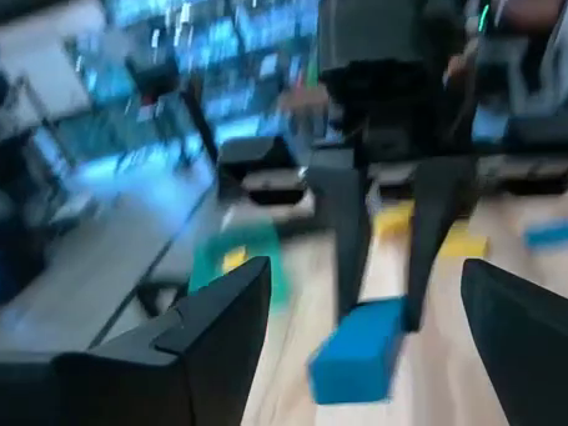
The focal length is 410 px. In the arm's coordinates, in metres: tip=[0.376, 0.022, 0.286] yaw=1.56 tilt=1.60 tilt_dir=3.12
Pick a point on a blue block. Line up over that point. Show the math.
Blue block: pixel (351, 365)
Spot straight below the gripper: (399, 373)
Offset right in the image ≈ -0.013 m
Offset up in the image ≈ 0.003 m
Image right, in the arm's axes = (cos(yaw), sin(yaw)) = (cos(1.56), sin(1.56)) = (0.011, 1.000)
Image up, in the arm's axes = (-sin(yaw), cos(yaw)) = (-1.000, 0.011)
Move = offset right × image right + offset up × image up = -0.013 × (0.011, 1.000) + 0.003 × (-1.000, 0.011) = (-0.003, -0.013) m
Target = tip + move = (0.376, 0.022) + (-0.003, -0.013) = (0.373, 0.009) m
Length of the move = √((-0.003)² + (-0.013)²) = 0.013 m
Lined up before moving (within 0.02 m)? 0.013 < 0.02, so yes
